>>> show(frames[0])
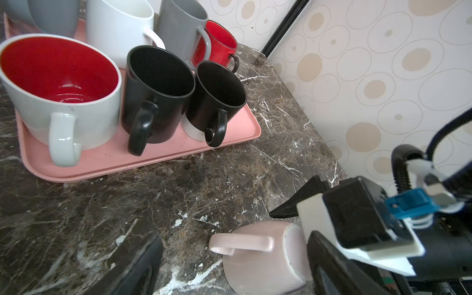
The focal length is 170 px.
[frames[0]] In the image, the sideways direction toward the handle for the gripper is left.
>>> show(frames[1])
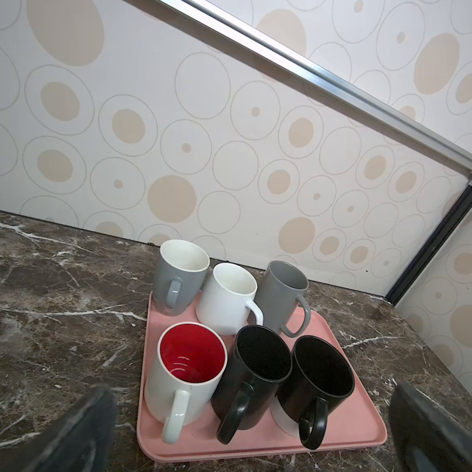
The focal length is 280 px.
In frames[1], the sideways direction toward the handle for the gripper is right.
